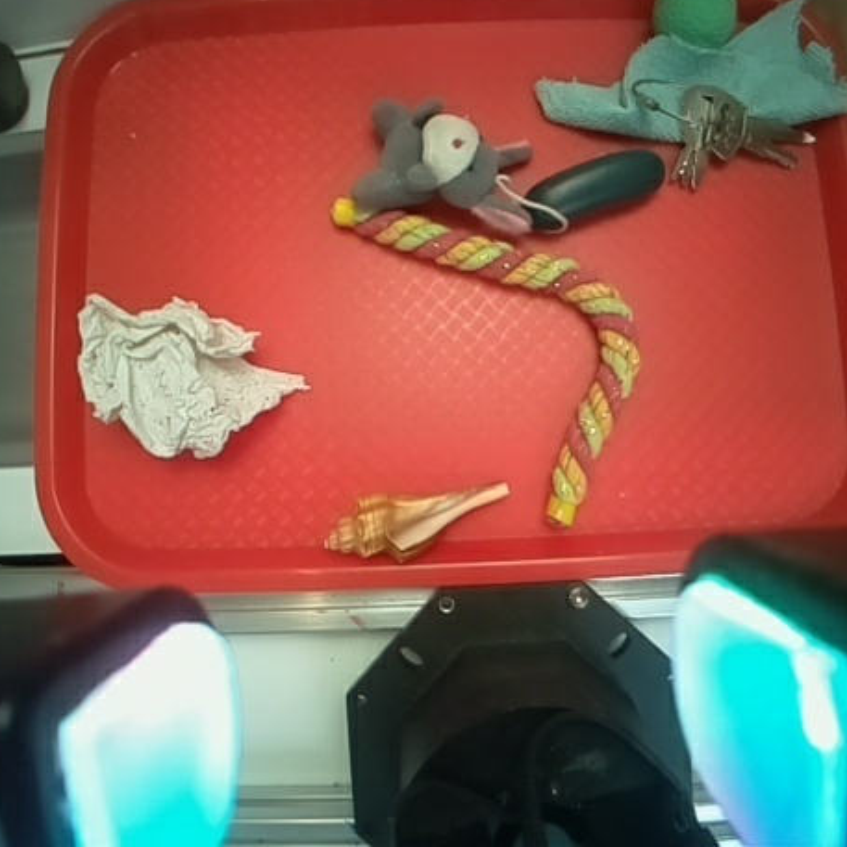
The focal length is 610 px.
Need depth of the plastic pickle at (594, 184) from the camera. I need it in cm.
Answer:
roughly 29.5 cm
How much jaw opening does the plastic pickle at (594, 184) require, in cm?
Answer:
roughly 2.6 cm
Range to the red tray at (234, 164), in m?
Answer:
roughly 0.310 m
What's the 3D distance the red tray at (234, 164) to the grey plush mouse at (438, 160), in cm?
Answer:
roughly 11.1 cm
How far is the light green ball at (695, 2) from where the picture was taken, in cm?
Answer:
roughly 28.7 cm
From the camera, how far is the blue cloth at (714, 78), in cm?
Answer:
roughly 30.3 cm
